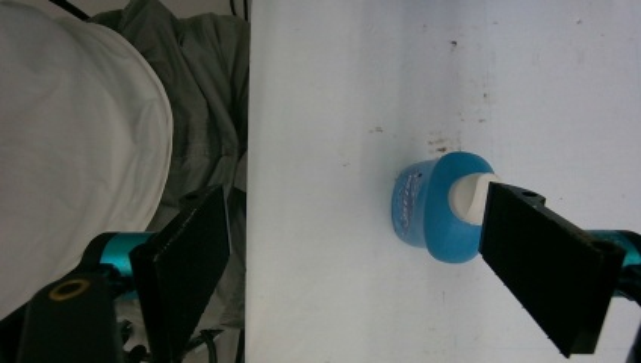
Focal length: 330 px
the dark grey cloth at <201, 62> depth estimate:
16.9 inches
